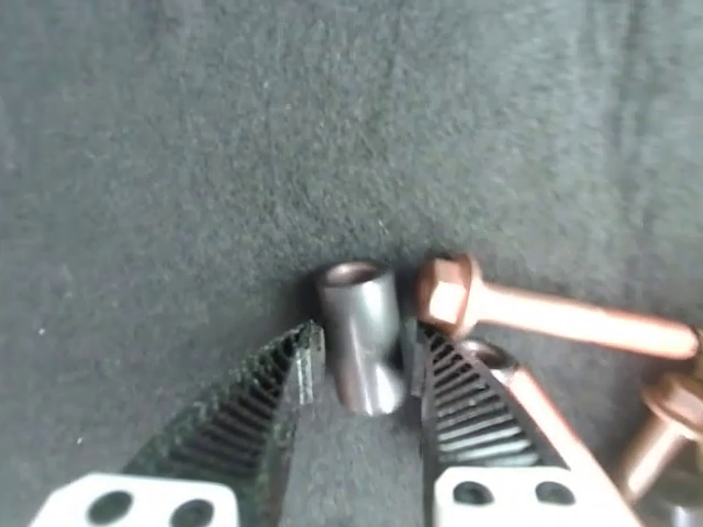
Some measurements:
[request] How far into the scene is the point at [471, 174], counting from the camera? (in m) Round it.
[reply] 0.13 meters.
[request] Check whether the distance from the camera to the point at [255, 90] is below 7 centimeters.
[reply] Nope.
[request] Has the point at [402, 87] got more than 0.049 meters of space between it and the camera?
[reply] Yep.
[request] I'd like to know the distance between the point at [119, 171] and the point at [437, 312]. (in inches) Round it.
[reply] 3 inches.
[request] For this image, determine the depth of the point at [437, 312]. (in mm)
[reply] 127 millimeters.
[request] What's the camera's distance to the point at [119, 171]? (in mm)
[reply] 121 millimeters.
